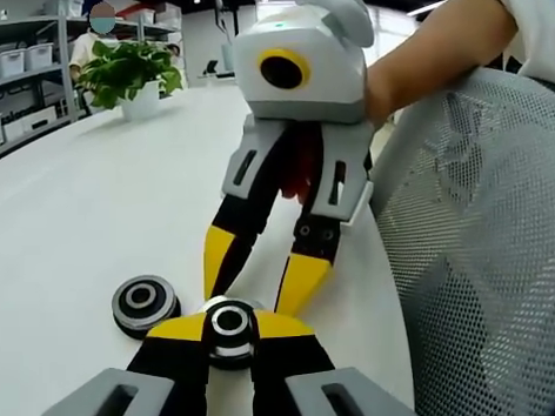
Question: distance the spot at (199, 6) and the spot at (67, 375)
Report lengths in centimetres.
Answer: Straight line: 628.5 cm.

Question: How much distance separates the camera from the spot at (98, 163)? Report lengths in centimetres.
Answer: About 36.5 cm.

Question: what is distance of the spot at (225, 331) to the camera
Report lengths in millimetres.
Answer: Maybe 116 mm.

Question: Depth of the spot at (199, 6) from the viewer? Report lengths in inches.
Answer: Close to 158.9 in.

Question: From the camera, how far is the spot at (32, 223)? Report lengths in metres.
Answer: 0.201 m or so.

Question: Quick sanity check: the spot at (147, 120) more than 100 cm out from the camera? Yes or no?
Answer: no

